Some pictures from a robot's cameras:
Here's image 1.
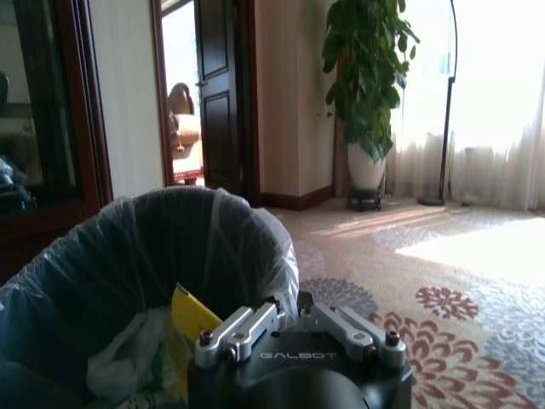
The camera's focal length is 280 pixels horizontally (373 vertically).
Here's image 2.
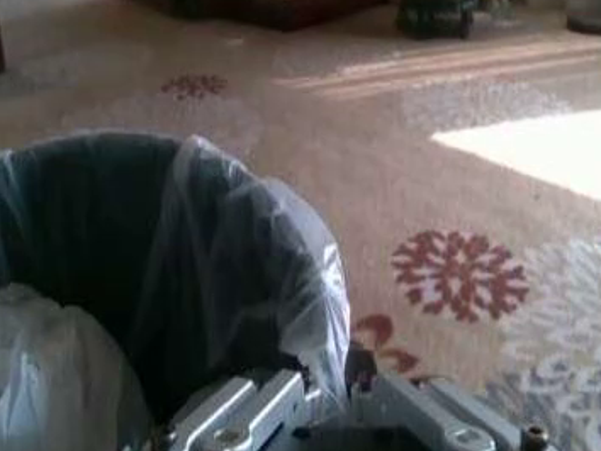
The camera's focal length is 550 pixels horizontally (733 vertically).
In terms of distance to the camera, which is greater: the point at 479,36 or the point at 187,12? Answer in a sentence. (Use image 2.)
Of the point at 479,36 and the point at 187,12, the one farther from the camera is the point at 187,12.
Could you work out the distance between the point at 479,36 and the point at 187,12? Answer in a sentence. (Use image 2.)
Between the point at 479,36 and the point at 187,12, the distance is 1.20 meters.
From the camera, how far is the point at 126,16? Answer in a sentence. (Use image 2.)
The point at 126,16 appears at a camera distance of 2.40 meters.
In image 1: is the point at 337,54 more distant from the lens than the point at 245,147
no
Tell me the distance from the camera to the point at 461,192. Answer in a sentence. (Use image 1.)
Relative to the camera, the point at 461,192 sits at a depth of 2.38 meters.
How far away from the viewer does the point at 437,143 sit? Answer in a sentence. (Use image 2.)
From the look of it, the point at 437,143 is 1.27 meters from the camera.
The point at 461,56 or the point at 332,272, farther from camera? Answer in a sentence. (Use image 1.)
As for the point at 461,56 and the point at 332,272, the farther away is the point at 461,56.
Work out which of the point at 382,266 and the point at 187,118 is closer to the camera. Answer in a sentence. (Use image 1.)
Of the point at 382,266 and the point at 187,118, nearest the camera position is the point at 382,266.
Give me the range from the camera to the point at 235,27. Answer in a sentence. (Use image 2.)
The camera sees the point at 235,27 at a depth of 2.20 meters.
